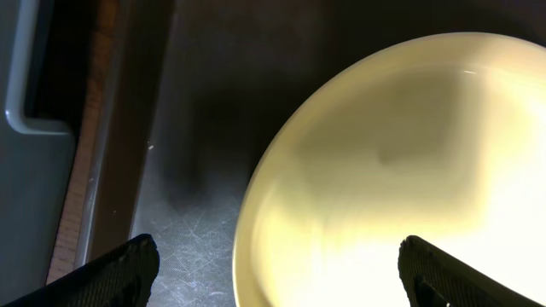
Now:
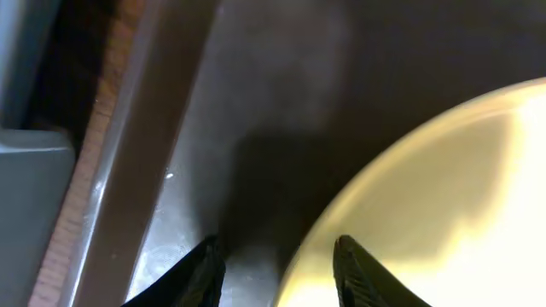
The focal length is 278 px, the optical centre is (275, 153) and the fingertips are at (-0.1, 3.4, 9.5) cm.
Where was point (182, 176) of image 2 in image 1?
[161, 147]
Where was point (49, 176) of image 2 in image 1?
[56, 156]
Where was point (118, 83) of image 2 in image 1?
[103, 81]
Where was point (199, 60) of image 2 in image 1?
[164, 57]
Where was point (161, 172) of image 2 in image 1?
[144, 146]
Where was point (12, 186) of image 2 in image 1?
[30, 162]
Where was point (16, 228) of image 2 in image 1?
[36, 198]
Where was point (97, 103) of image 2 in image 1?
[88, 99]
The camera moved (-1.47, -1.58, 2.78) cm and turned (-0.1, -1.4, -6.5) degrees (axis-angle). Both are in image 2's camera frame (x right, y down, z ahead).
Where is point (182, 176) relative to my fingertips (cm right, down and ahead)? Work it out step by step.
Same point in image 1: (161, 147)
Lens distortion: small
Without the rotation = (161, 147) rotated by (0.1, 1.4, 6.5) degrees = (170, 134)
Disparity in y = 134 - 176 = -42 px
Pixels from centre = 134 - 153 = -19 px
Depth = (focal length * move down - pixels from centre * move ahead) / disparity = (278 * (-1.58) - (-19) * 2.78) / (-42) = (-439.24 - (-52.82)) / (-42) = -386.42 / (-42) = 9.2 cm
Right of the camera = (x - centre x) * depth / focal length = (182 - 275) * 9.2 / 278 = -3.1 cm
Down from the camera = (y - centre y) * depth / focal length = (176 - 153) * 9.2 / 278 = 0.8 cm
Offset = (right, down, depth) - fingertips = (-3.1, 0.8, 9.2) - (-0.1, 3.4, 9.5) = (-3.0, -2.6, -0.3) cm
Would closing now pinch that exact spot? no
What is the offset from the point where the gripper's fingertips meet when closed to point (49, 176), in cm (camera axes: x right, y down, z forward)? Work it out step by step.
Same point in image 1: (56, 156)
Lens distortion: small
Without the rotation = (56, 156) rotated by (0.1, 1.4, 6.5) degrees = (68, 131)
Disparity in y = 131 - 176 = -45 px
Pixels from centre = 131 - 153 = -22 px
Depth = (focal length * move down - pixels from centre * move ahead) / disparity = (278 * (-1.58) - (-22) * 2.78) / (-45) = (-439.24 - (-61.16)) / (-45) = -378.08 / (-45) = 8.4 cm
Right of the camera ~ -7.0 cm
Down from the camera ~ 0.7 cm
Offset = (right, down, depth) - fingertips = (-7.0, 0.7, 8.4) - (-0.1, 3.4, 9.5) = (-6.9, -2.7, -1.1) cm
Would closing now pinch that exact spot? no
